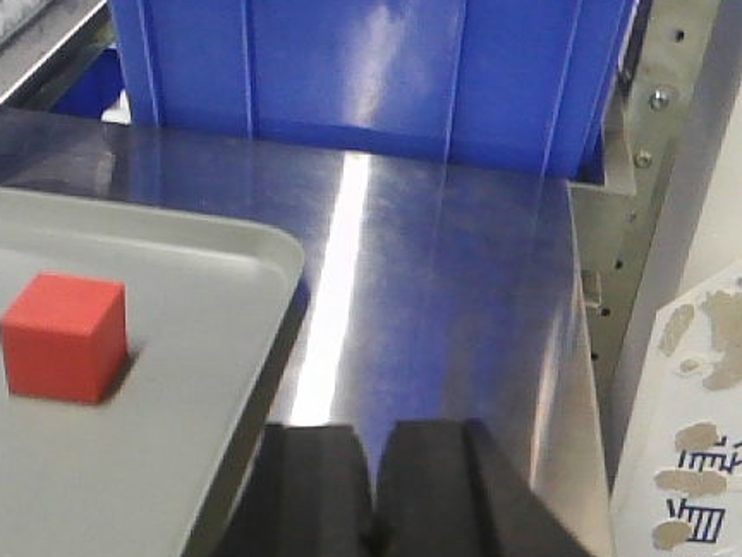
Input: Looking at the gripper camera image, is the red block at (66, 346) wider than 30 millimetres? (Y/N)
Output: Y
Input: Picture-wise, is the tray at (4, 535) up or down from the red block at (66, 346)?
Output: Down
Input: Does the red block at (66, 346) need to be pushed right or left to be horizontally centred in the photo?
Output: Right
